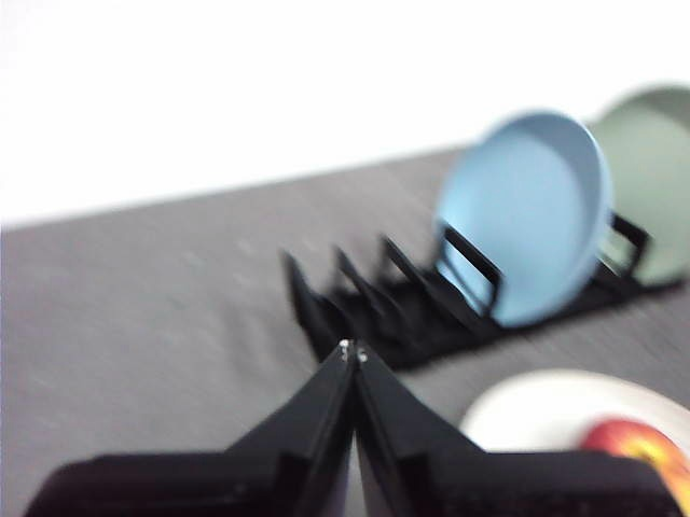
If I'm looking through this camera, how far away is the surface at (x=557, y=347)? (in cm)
It's about 46 cm away.
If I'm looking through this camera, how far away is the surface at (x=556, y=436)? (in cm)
Somewhere near 37 cm.
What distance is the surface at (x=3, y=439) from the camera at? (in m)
Around 0.39 m.
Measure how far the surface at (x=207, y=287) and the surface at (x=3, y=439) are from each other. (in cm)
About 23 cm.
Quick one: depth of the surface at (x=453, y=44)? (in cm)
It's roughly 80 cm from the lens.
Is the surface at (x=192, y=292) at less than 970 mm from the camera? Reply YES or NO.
YES
